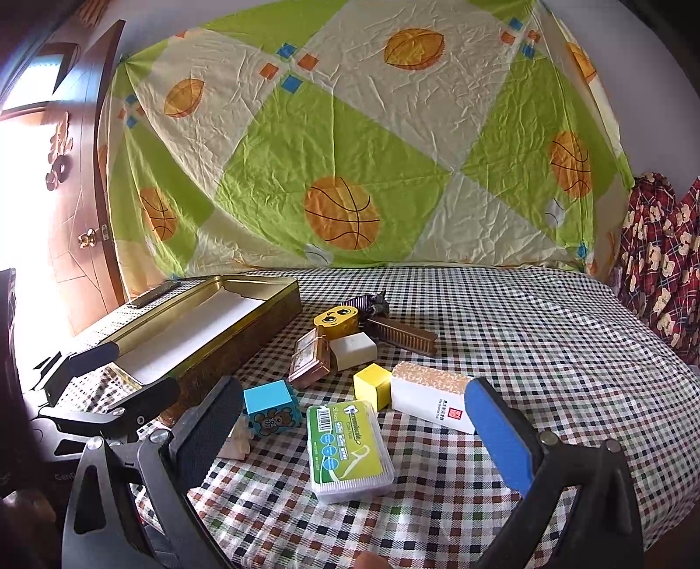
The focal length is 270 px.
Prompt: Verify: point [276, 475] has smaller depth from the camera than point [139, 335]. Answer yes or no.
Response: Yes

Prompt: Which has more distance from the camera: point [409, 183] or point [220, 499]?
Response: point [409, 183]

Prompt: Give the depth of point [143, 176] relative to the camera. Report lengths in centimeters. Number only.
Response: 51.5

